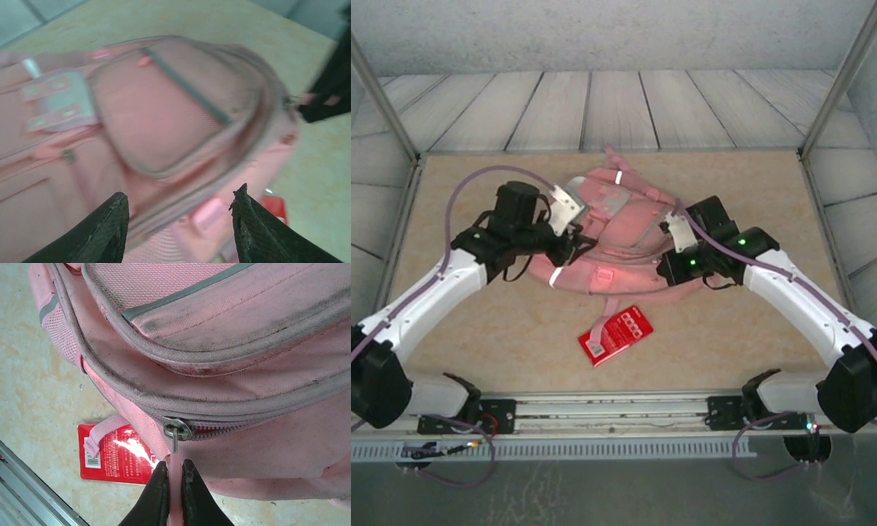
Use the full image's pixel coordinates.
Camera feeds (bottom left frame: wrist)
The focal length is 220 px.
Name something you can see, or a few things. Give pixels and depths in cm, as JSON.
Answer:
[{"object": "metal slider", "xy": [174, 429], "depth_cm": 10.9}]

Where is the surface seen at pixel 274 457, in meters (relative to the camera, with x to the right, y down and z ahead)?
(0.063, 0.041, 0.138)

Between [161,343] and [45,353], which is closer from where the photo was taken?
[161,343]

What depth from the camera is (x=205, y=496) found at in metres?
0.071

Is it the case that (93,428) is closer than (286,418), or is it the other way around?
(286,418)

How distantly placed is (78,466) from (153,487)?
0.275 meters

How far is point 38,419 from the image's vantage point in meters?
0.342

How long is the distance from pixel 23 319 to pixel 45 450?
0.750 ft

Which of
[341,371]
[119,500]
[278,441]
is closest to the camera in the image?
[341,371]

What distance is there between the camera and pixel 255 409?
104mm

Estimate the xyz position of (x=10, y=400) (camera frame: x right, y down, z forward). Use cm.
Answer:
(-28.7, 1.1, 36.7)

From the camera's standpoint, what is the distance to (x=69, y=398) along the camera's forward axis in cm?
32.2

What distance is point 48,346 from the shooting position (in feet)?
1.129

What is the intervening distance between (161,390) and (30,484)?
35.4 centimetres

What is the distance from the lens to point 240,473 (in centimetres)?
14.3

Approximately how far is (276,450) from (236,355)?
0.071 m

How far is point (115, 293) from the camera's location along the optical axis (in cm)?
12.0

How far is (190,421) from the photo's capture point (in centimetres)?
11.0
